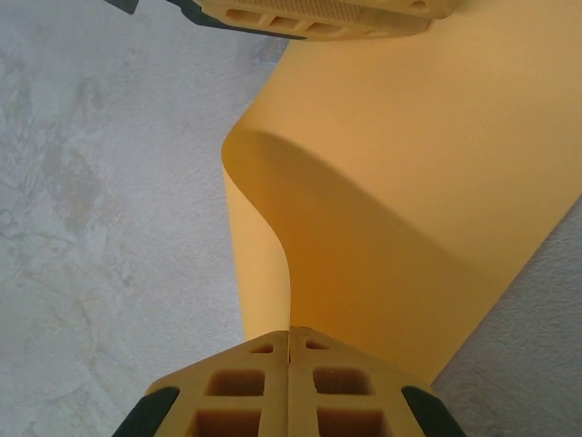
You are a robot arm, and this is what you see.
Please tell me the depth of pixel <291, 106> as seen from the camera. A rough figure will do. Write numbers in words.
five inches
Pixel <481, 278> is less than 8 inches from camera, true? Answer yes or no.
yes
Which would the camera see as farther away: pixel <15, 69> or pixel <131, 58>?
pixel <15, 69>
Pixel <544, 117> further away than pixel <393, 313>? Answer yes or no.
no
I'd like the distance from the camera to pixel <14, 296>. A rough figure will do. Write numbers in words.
ten inches
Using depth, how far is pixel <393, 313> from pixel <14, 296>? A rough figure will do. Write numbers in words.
ten inches
